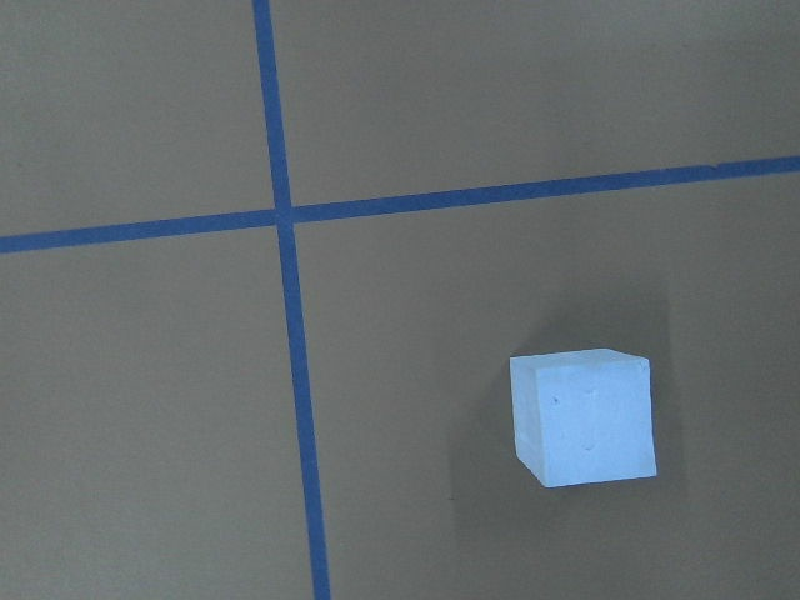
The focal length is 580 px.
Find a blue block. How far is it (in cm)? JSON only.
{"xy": [581, 403], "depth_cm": 29.8}
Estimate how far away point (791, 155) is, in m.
0.363
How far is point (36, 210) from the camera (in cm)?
34.2
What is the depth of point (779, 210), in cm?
36.3
